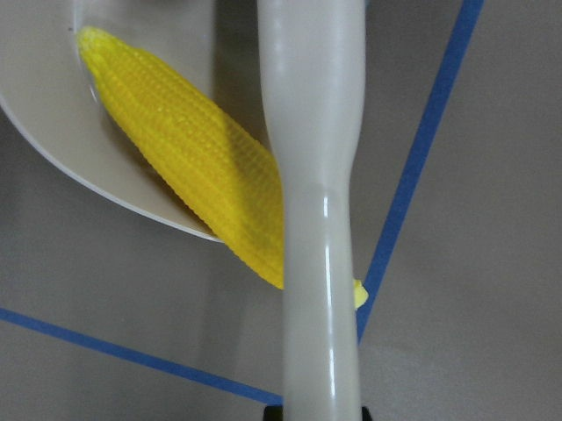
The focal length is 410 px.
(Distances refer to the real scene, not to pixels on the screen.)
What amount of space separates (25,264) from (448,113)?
0.294 metres

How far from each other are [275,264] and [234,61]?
0.117 meters

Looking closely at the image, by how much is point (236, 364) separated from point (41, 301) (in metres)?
0.148

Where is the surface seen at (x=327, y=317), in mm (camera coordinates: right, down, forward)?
(14, 34, 128)

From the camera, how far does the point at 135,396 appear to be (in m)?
0.300

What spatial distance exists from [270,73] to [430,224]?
0.141 metres

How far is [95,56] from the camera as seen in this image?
8.36 inches

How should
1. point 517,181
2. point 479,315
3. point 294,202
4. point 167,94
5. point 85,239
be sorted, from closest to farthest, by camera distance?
1. point 294,202
2. point 167,94
3. point 517,181
4. point 479,315
5. point 85,239

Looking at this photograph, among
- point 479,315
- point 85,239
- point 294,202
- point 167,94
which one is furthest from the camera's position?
point 85,239

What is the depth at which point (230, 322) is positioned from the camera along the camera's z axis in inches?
10.77

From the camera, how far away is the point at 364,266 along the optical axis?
0.250m

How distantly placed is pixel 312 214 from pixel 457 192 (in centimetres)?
13.2

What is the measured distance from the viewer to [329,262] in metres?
0.131

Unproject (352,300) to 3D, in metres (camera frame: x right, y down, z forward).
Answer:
(0.023, 0.030, 0.134)

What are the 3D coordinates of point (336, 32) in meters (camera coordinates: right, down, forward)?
(0.019, -0.062, 0.142)

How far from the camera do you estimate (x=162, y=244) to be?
0.266 m

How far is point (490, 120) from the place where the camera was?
0.719ft

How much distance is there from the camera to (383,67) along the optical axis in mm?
220

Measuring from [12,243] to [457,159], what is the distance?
297 millimetres

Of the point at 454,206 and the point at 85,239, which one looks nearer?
the point at 454,206

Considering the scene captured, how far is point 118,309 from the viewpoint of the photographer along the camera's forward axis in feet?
0.932

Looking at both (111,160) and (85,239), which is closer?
(111,160)

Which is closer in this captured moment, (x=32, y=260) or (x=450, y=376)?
(x=450, y=376)
